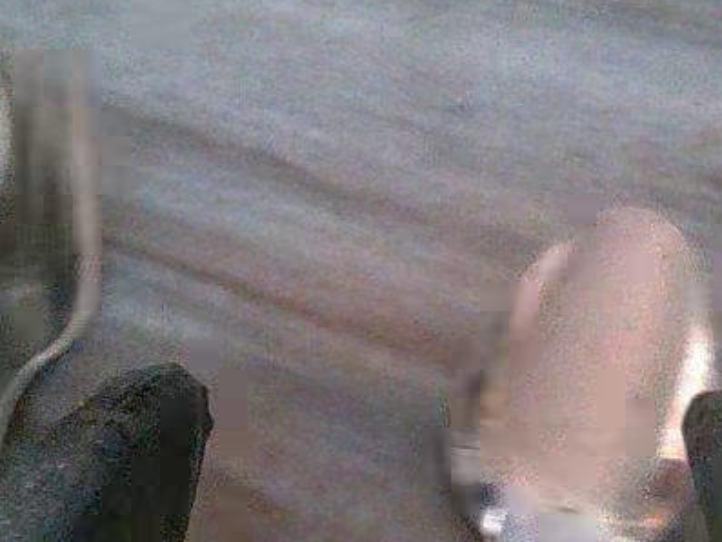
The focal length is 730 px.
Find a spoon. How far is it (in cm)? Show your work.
Pixel: (568, 461)
Edges: (457, 493), (667, 527)
Size in the image = √((667 − 457)² + (527 − 493)²) = 213 px
True size ≈ 3.3 cm
Depth = focal length × true size / size in the image = 730 × 3.3 / 213 = 11.3 cm
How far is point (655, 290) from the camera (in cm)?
12.9
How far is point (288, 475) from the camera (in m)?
0.13
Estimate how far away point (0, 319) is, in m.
0.14
